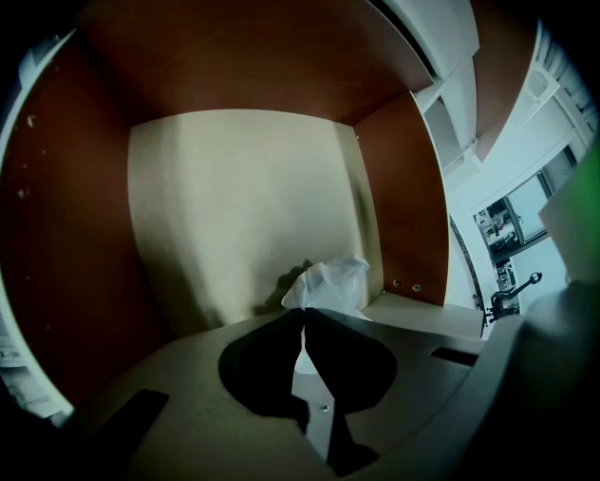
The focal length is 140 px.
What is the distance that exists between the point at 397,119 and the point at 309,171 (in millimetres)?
139

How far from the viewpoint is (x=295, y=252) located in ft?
0.470

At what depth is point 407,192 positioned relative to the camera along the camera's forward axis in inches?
6.05

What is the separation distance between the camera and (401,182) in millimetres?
157

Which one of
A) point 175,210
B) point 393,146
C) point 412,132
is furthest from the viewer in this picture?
point 393,146

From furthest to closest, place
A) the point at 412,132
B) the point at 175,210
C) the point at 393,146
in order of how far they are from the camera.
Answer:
1. the point at 393,146
2. the point at 412,132
3. the point at 175,210

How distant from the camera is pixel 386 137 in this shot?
0.149 meters

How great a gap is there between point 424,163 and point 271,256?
0.203 metres

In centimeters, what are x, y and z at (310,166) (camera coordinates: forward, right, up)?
(15.1, 1.2, 8.3)

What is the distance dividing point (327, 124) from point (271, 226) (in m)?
0.161

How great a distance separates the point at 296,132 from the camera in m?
0.141

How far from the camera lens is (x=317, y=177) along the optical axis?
0.507 feet

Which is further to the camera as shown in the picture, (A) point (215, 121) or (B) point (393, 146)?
(B) point (393, 146)

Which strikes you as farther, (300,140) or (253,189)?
(300,140)

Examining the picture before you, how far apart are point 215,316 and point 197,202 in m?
0.099

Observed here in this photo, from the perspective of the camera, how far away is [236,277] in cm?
11.8

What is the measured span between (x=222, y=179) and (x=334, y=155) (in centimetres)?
13.8

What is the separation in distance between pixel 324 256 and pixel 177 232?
144 millimetres

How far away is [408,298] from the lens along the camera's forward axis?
0.599 ft

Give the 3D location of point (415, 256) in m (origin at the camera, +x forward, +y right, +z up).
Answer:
(0.166, 0.159, -0.022)

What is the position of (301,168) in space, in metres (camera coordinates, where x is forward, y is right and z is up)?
(0.145, 0.001, 0.078)

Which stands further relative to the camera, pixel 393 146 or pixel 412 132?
pixel 393 146

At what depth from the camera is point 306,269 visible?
5.84 inches
